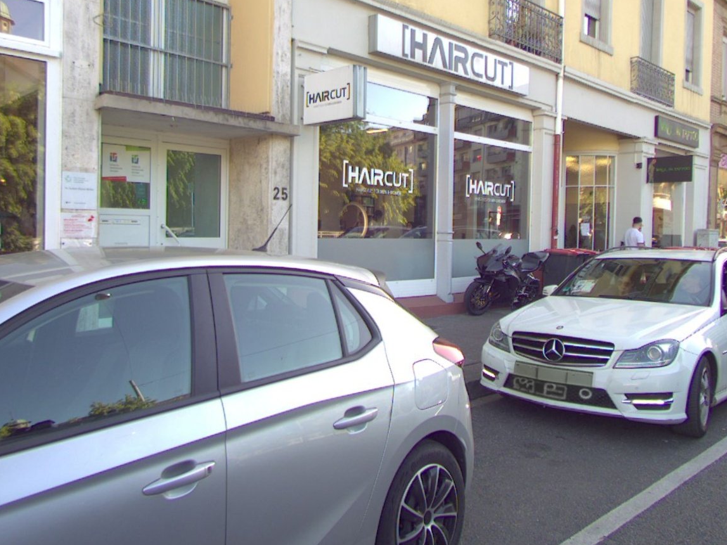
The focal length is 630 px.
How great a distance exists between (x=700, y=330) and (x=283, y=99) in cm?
499

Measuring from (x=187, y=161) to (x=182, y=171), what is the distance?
0.33m

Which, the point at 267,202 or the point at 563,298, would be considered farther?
the point at 267,202

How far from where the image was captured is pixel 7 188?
7144 mm

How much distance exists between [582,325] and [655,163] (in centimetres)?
1225

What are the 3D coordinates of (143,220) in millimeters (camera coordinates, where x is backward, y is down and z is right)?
(-7299, -601, -2643)

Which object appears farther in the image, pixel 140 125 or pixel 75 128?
pixel 140 125

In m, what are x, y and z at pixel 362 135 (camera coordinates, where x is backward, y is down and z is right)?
(-16.04, -3.37, -0.05)

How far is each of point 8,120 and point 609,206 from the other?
14.6 metres

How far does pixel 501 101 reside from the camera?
1145cm

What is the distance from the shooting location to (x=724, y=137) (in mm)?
19488

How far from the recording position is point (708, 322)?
5.41 m

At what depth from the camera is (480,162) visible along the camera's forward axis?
15.1m

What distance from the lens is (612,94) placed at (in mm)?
14209

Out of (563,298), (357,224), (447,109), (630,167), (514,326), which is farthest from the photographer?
(630,167)

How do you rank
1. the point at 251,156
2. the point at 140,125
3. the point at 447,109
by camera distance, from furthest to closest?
the point at 447,109 > the point at 251,156 > the point at 140,125

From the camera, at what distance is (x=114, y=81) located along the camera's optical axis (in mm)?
6858

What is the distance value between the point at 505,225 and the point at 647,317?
29.0 feet

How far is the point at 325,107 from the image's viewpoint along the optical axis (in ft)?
24.8

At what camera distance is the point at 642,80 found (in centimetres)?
1513

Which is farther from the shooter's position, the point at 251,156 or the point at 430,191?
the point at 430,191

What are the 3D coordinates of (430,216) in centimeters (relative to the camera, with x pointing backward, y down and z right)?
(-1048, -90, 107)

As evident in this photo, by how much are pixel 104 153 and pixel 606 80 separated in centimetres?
1082
